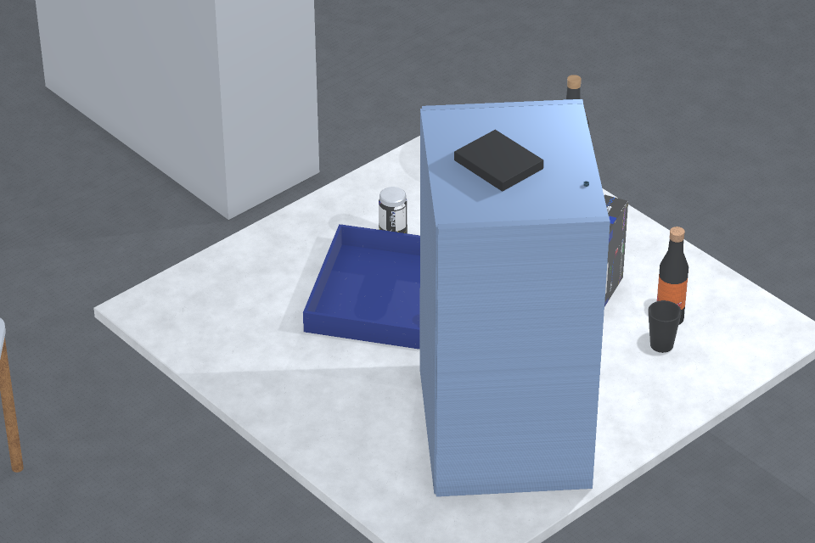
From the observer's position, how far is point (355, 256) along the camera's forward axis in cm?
516.3

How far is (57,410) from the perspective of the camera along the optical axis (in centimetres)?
582.7

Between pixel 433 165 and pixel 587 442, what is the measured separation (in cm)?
63.1

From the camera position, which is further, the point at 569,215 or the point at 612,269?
the point at 612,269

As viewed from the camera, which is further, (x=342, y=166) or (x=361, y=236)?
(x=342, y=166)

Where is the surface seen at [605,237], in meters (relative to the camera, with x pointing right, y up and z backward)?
(0.351, 0.061, -4.216)

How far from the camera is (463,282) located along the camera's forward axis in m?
4.26

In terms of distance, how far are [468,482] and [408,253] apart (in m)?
0.75

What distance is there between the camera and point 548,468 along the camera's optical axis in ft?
14.98

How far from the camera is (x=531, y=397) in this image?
14.585ft

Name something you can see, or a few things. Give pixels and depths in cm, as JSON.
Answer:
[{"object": "jar", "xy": [393, 210], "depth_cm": 512.0}, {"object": "bottle", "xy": [674, 271], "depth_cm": 489.3}]

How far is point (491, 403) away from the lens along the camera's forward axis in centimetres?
444.8

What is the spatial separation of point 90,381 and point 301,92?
1.01 metres

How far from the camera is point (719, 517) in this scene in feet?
18.16

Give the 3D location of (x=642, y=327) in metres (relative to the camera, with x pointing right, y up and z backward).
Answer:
(0.491, -0.118, -4.980)

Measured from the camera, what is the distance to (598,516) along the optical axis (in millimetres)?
5539

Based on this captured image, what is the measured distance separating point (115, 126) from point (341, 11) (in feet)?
2.97
